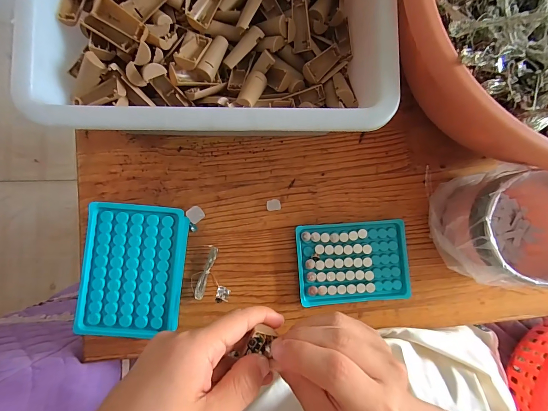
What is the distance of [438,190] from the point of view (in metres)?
0.371

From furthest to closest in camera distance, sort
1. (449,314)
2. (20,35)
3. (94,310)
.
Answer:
(449,314), (94,310), (20,35)

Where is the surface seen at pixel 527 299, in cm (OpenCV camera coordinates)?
(31.6, 11.7, 36.6)

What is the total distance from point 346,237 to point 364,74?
0.587 ft

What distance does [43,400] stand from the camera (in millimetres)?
284

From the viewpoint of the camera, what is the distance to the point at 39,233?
2.899 ft

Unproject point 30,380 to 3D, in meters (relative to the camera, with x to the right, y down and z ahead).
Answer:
(-0.241, 0.173, 0.291)

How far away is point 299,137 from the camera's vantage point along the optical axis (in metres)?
0.374

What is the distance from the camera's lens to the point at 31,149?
88.8cm

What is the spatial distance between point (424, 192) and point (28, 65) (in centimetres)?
43.1

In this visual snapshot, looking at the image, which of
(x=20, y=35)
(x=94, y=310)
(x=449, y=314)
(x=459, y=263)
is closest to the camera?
(x=20, y=35)

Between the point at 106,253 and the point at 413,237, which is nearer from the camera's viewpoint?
the point at 106,253

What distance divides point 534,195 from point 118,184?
1.632 feet

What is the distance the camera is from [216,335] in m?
0.165

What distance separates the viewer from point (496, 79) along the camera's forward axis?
249 mm

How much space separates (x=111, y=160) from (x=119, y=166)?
0.040 feet

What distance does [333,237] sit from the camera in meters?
0.354

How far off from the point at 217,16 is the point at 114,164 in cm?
20.9

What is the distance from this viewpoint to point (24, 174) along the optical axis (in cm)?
88.4

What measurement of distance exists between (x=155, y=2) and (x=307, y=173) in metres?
0.239

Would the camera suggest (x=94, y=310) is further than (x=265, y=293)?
No

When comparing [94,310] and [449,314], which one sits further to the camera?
[449,314]

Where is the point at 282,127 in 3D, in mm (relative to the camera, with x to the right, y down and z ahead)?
(8, -71, 268)
